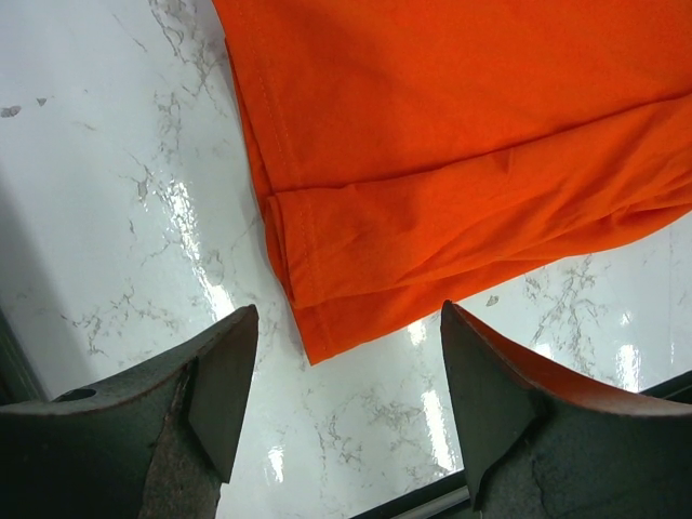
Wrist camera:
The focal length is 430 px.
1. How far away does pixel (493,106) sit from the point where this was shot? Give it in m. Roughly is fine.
~0.26m.
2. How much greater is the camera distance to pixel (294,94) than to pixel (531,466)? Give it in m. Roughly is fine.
~0.16m.
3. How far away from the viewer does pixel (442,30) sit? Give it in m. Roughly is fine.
~0.24m.
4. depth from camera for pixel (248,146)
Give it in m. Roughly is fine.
~0.24m.
